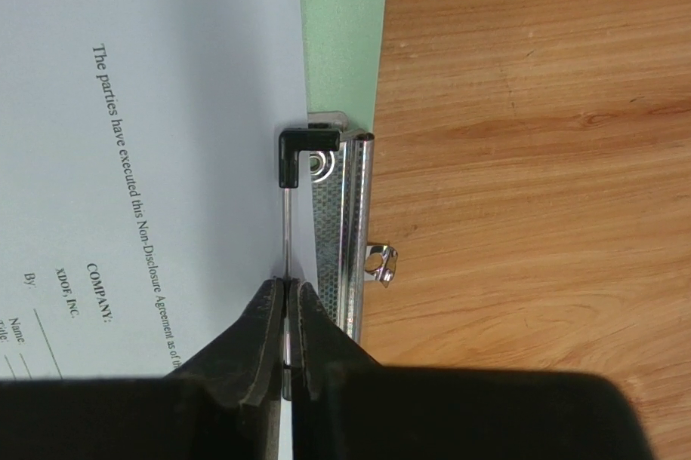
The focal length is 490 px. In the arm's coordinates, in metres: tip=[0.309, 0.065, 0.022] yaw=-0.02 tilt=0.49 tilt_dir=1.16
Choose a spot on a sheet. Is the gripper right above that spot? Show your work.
Sheet: at (35, 139)
Spot straight below the gripper: (278, 283)
Error right in the image ≈ -0.062 m
Error up in the image ≈ 0.051 m
Image right, in the arm's axes = (cos(yaw), sin(yaw)) = (cos(-0.02), sin(-0.02)) = (1.000, -0.020)
Image up, in the arm's axes = (-sin(yaw), cos(yaw)) = (0.020, 1.000)
Move = error right * image right + error up * image up = -0.062 * (1.000, -0.020) + 0.051 * (0.020, 1.000) = (-0.061, 0.052) m
New position = tip + move = (0.309, 0.065) + (-0.061, 0.052) = (0.248, 0.117) m
Distance to move = sqrt((-0.061)^2 + 0.052^2) = 0.080 m
Lined up (within 0.02 m)? 0.080 >= 0.02, so no
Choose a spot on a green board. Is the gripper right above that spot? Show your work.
Green board: at (340, 38)
Spot straight below the gripper: (278, 283)
Error right in the image ≈ 0.018 m
Error up in the image ≈ 0.072 m
Image right, in the arm's axes = (cos(yaw), sin(yaw)) = (cos(-0.02), sin(-0.02)) = (1.000, -0.020)
Image up, in the arm's axes = (-sin(yaw), cos(yaw)) = (0.020, 1.000)
Move = error right * image right + error up * image up = 0.018 * (1.000, -0.020) + 0.072 * (0.020, 1.000) = (0.019, 0.072) m
New position = tip + move = (0.309, 0.065) + (0.019, 0.072) = (0.328, 0.137) m
Distance to move = sqrt(0.019^2 + 0.072^2) = 0.074 m
Lined up (within 0.02 m)? 0.074 >= 0.02, so no
